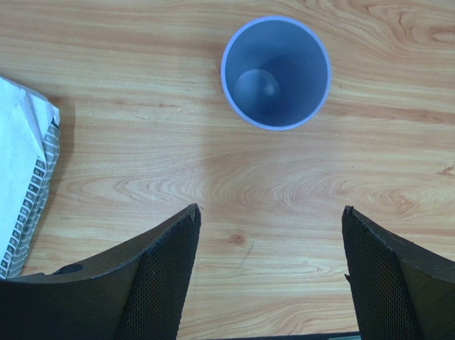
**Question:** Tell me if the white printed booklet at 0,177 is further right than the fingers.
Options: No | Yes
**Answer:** No

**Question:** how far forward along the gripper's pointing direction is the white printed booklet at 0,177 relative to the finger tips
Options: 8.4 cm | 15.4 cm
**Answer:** 8.4 cm

